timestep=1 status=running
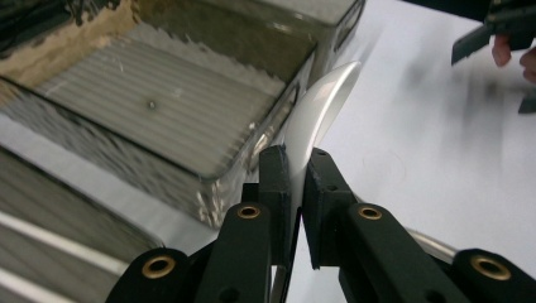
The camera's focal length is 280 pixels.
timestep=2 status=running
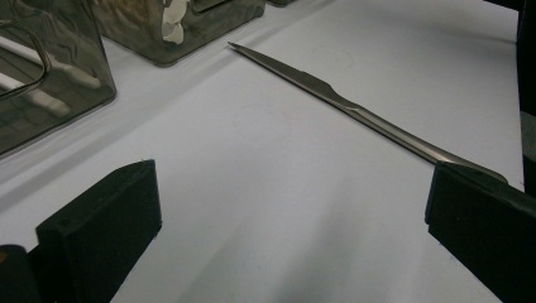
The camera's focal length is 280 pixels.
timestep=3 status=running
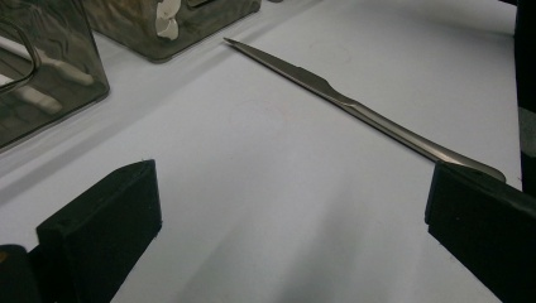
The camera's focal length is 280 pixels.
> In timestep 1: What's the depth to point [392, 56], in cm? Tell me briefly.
The depth at point [392, 56] is 34.7 cm.
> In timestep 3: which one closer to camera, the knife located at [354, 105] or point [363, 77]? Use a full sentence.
Between the knife located at [354, 105] and point [363, 77], the one more in the foreground is the knife located at [354, 105].
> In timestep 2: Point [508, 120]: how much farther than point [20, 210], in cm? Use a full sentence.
Taking point [20, 210] as the reference, point [508, 120] is farther away by 10.5 cm.
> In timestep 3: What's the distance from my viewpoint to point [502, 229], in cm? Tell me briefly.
The distance between the lens and point [502, 229] is 6.2 cm.
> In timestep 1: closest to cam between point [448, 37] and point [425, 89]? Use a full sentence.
Of point [448, 37] and point [425, 89], the lower depth value goes to point [425, 89].
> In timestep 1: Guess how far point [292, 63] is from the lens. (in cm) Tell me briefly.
From the lens, point [292, 63] is about 25.2 cm away.
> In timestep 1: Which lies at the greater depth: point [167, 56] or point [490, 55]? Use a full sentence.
Of point [167, 56] and point [490, 55], the one farther from the camera is point [490, 55].
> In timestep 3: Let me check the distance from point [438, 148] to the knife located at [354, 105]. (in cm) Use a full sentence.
In the real scene, point [438, 148] and the knife located at [354, 105] are separated by 6.4 cm, point to point.
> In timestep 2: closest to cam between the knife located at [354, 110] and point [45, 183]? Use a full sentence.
Comparing how far the knife located at [354, 110] and point [45, 183] are from the camera, the nearer is point [45, 183].
